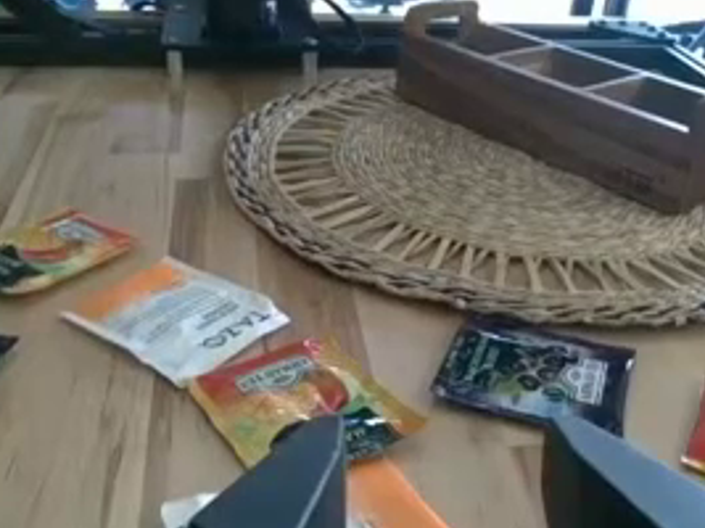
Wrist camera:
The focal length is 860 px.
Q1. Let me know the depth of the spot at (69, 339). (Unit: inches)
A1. 14.3 inches.

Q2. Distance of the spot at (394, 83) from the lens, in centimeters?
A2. It's about 66.5 centimeters away.

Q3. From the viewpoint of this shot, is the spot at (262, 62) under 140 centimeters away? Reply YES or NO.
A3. YES.

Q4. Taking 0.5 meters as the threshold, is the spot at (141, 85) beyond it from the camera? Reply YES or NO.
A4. YES.

